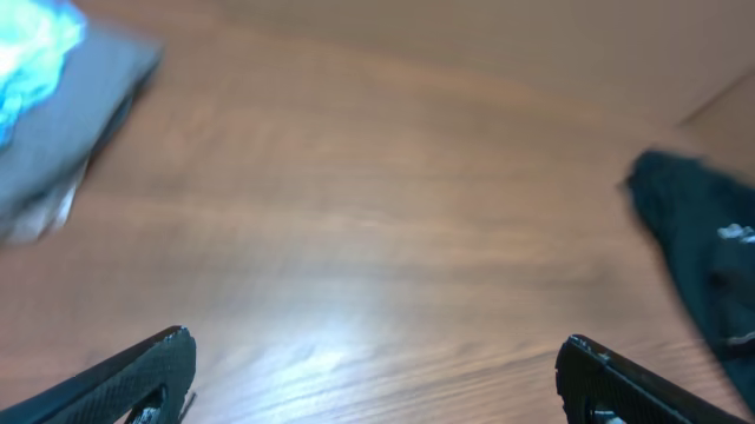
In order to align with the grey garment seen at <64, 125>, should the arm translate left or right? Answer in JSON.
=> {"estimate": "left"}
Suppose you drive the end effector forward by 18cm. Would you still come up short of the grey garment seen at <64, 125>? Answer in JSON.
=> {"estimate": true}
